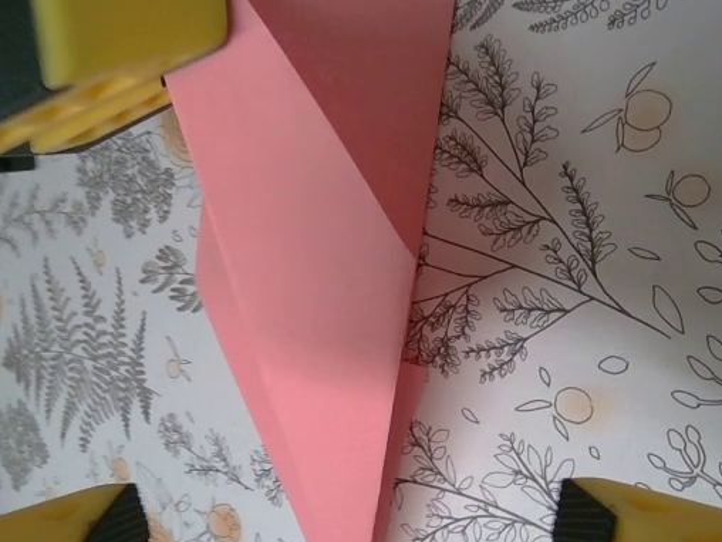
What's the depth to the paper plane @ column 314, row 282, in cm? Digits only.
13.3
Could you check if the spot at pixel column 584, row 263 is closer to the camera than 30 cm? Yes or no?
Yes.
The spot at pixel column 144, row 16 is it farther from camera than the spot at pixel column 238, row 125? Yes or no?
No.
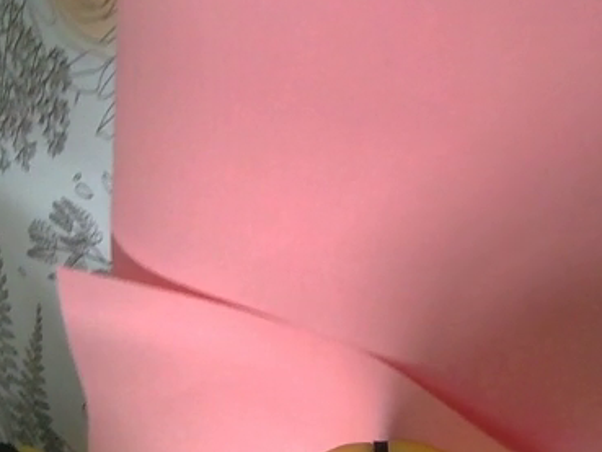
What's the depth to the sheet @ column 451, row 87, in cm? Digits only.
7.7
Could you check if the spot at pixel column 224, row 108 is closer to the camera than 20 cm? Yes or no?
Yes.
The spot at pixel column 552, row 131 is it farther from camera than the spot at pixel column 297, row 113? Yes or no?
No.
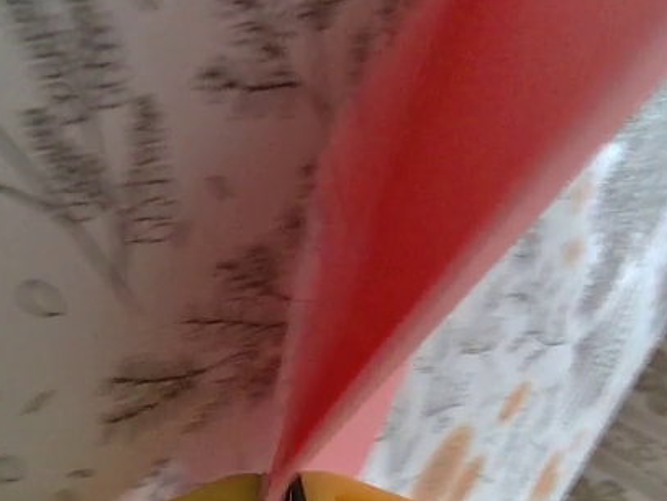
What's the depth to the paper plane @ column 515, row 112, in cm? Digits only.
11.5
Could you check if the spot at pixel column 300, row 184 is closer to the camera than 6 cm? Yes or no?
No.
